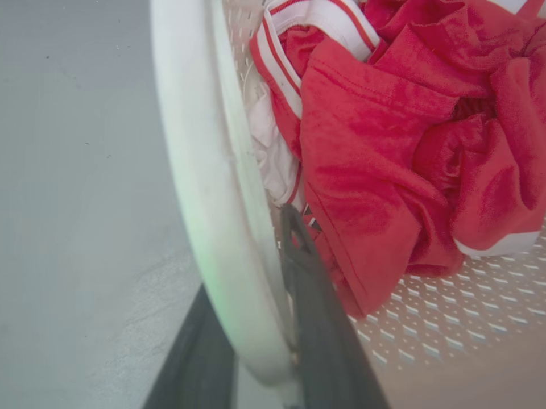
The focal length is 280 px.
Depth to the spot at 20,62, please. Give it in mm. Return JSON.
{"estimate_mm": 203}
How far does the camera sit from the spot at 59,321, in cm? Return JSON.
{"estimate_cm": 21.5}
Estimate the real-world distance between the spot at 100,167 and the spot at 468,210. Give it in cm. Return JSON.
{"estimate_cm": 26.5}
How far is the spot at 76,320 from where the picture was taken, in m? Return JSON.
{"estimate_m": 0.216}
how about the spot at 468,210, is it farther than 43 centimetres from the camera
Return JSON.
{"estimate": false}
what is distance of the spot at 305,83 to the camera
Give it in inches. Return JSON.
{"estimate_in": 6.6}
